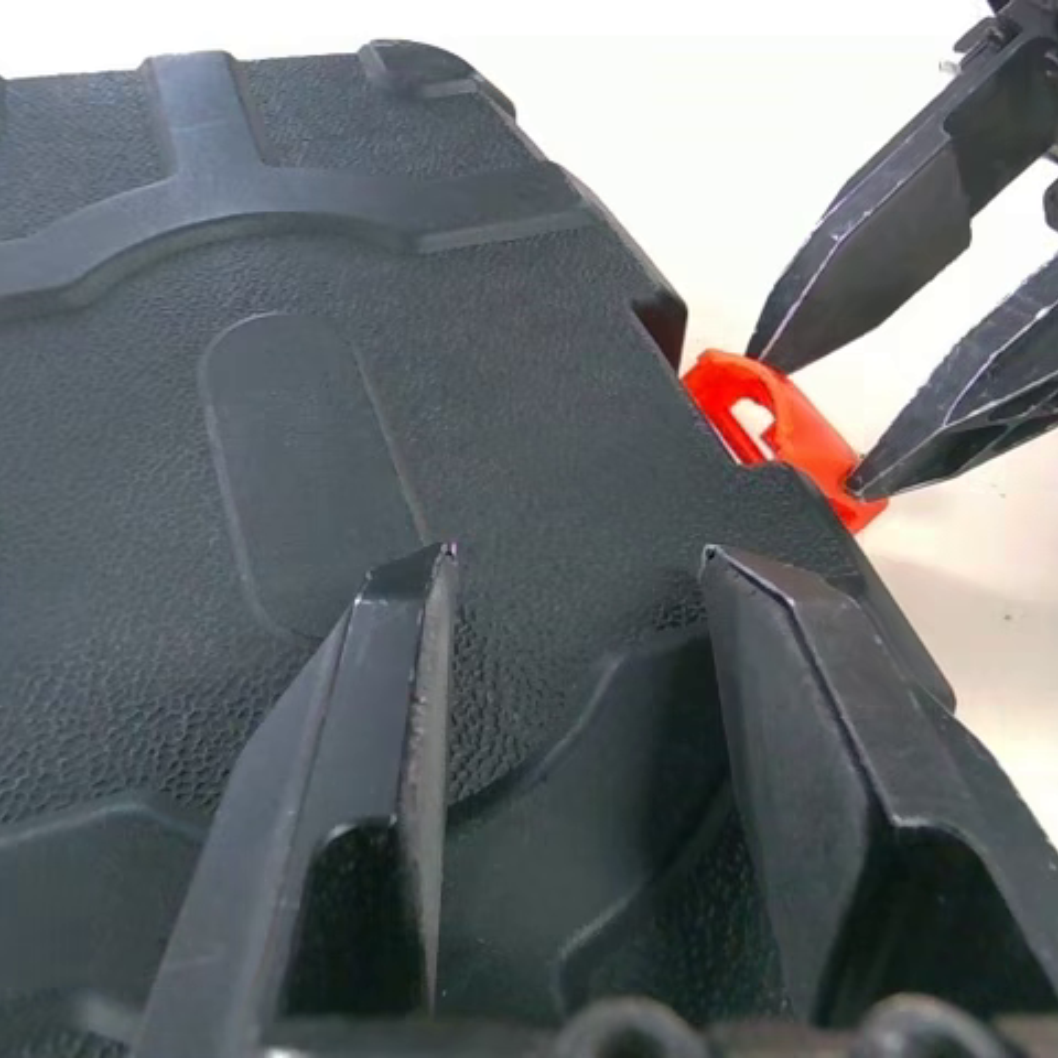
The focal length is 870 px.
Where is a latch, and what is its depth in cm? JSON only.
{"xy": [761, 408], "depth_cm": 15.0}
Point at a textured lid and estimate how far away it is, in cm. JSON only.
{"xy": [247, 395], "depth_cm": 11.8}
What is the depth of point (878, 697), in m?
0.064
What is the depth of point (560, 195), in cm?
15.6
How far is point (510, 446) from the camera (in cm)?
12.0
